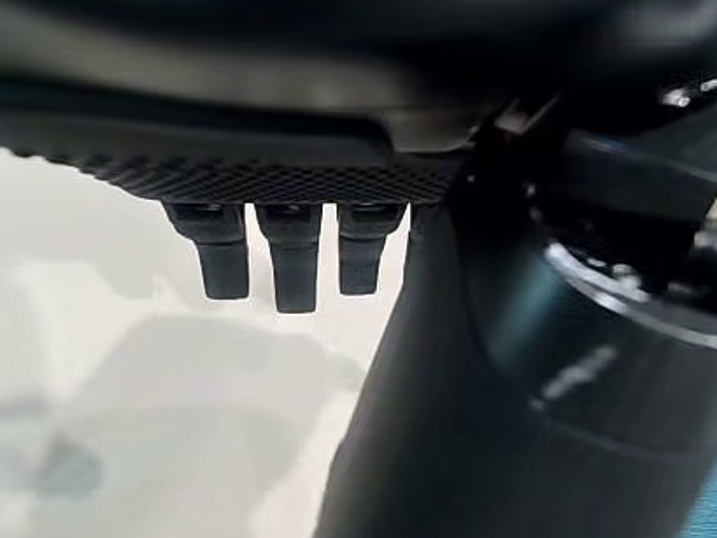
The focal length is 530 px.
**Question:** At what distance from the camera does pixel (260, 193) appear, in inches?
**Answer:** about 3.4 in

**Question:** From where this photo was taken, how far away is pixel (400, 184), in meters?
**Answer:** about 0.081 m

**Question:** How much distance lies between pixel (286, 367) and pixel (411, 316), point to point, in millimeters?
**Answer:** about 181 mm

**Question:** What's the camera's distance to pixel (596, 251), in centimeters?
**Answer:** about 6.2 cm

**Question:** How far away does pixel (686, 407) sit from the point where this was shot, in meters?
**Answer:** about 0.058 m

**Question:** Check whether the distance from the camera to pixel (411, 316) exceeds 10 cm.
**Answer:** no

